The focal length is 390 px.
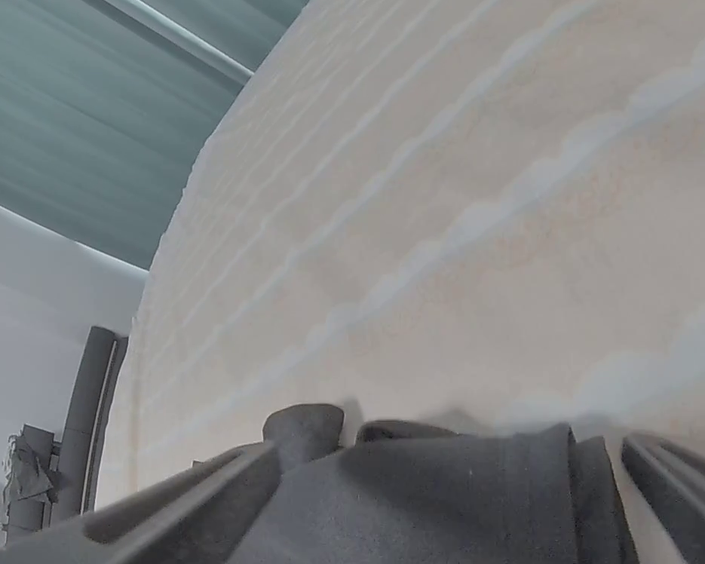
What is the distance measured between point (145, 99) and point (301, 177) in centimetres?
169.4

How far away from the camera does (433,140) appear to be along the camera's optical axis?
0.629ft

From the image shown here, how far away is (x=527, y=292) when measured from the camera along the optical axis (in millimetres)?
118

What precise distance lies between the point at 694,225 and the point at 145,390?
69.5 cm

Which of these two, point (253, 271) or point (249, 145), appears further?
point (249, 145)

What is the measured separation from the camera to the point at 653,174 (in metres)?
0.091

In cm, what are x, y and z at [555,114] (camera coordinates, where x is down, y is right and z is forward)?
(-6.6, 7.7, 13.0)

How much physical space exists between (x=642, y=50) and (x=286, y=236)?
0.871 ft

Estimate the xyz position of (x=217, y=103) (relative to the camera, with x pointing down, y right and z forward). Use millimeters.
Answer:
(-768, -623, 1630)

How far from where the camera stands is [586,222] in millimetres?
107

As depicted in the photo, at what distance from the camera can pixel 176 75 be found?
1499 millimetres

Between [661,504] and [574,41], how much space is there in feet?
0.566

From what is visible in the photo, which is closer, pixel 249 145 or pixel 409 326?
pixel 409 326

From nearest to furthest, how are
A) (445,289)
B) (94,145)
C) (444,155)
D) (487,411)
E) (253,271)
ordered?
(487,411) → (445,289) → (444,155) → (253,271) → (94,145)

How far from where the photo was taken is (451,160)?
6.84 inches

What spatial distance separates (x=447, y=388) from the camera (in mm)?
133

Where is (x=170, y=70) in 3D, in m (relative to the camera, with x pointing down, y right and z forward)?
(-0.858, -0.801, 1.483)

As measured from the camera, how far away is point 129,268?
2433mm

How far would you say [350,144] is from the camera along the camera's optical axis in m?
0.277

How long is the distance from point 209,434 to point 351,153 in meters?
0.246

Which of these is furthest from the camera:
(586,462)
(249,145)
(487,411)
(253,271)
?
(249,145)

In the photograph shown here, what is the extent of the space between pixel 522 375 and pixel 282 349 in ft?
0.548
